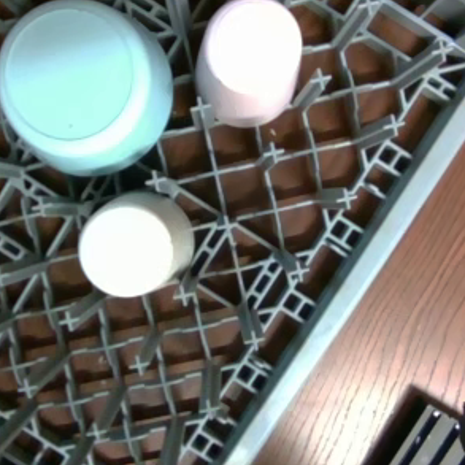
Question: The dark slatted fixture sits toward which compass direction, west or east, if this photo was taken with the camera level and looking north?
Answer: east

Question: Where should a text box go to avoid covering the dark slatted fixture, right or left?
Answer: left

